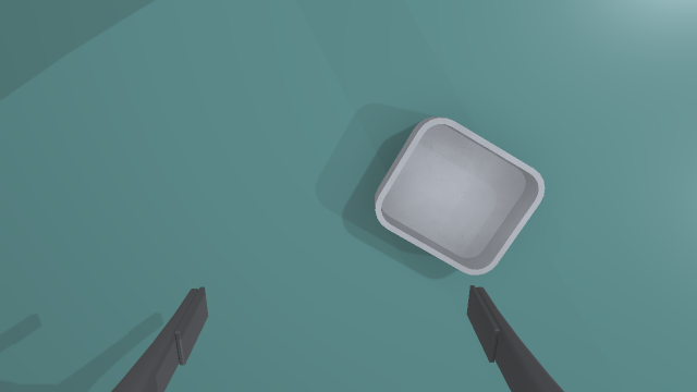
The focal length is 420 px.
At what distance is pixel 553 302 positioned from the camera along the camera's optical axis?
1.214 ft

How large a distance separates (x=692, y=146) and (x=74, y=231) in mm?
526

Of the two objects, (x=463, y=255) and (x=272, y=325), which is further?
(x=272, y=325)

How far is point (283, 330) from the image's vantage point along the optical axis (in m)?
0.386

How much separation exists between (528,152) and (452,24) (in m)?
0.120

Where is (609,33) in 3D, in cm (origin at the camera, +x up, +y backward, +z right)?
(12.5, -32.2, 20.0)

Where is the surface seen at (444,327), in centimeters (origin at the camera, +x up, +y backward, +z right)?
(-11.8, -37.9, 8.7)

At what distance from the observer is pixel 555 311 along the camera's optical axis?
37.2 centimetres

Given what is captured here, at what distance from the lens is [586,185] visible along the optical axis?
34.7 centimetres

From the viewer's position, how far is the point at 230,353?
393mm

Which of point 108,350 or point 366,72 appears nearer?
point 366,72

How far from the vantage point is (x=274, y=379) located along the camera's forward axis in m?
0.397

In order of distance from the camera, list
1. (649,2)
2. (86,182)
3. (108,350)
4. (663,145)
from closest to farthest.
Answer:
(649,2) → (663,145) → (86,182) → (108,350)

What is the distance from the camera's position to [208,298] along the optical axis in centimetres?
38.2

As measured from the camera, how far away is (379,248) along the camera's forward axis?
366 millimetres

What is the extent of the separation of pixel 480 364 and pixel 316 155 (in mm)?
242

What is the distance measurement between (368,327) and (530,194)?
0.181 m
